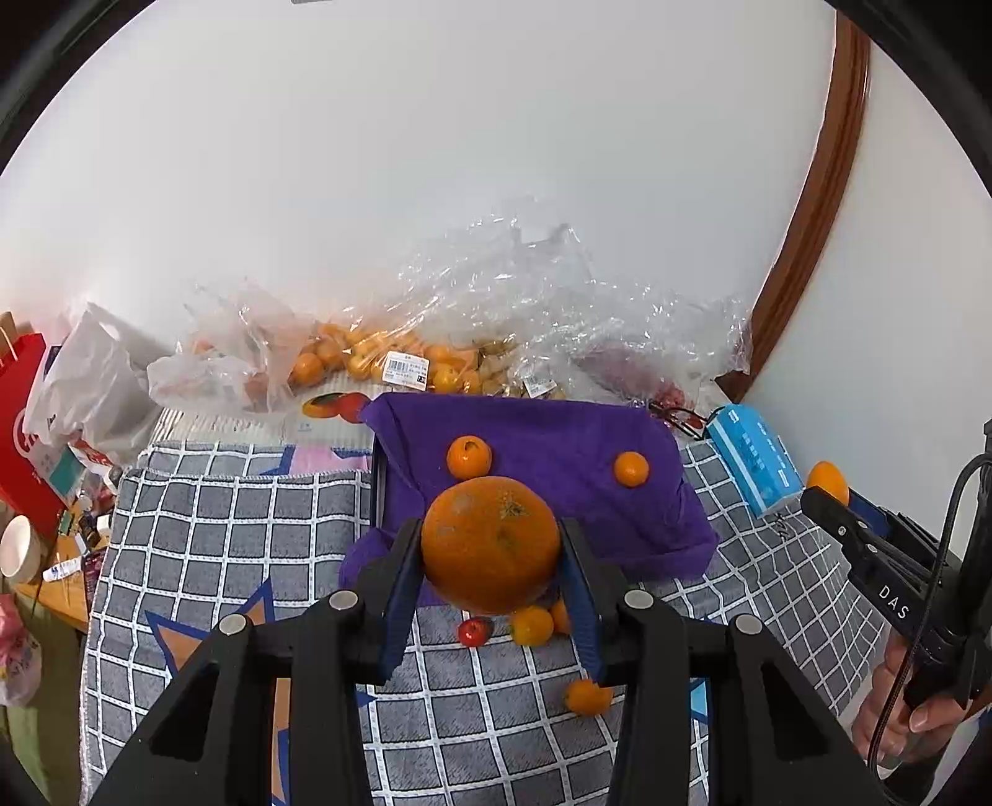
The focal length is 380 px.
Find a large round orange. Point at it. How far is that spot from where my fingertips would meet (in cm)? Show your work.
Where the fingertips would meet: at (488, 530), depth ≈ 13.1 cm
Large round orange: at (490, 544), depth ≈ 9.6 cm
Ahead = object depth - fingertip depth = 9.6 - 13.1 = -3.5 cm
Right of the fingertips ≈ 0.1 cm
Down from the fingertips ≈ -0.6 cm
Straight-line distance = √(ahead² + right² + down²) = √((-3.5)² + 0.1² + (-0.6)²) = 3.6 cm
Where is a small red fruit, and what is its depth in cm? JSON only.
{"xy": [473, 630], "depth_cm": 25.6}
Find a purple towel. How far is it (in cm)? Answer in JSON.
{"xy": [556, 446], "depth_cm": 42.1}
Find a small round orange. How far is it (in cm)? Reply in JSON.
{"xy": [532, 625], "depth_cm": 25.9}
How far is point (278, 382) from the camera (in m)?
0.33
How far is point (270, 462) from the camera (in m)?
0.33
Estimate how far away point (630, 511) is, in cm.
37.6
